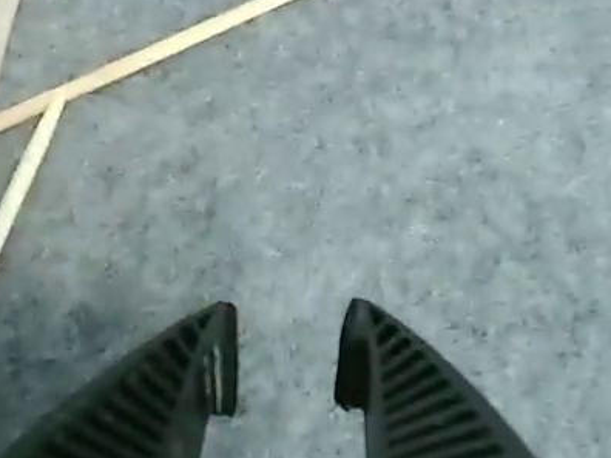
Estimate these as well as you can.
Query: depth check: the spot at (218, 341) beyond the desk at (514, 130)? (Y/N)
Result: N.
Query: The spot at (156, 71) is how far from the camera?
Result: 22.8 centimetres.
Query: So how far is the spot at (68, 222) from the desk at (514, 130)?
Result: 13.8 centimetres.
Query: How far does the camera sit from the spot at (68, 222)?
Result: 20.4 centimetres.
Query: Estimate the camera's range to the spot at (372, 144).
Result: 21.3 centimetres.
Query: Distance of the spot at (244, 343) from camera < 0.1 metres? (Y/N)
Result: N.
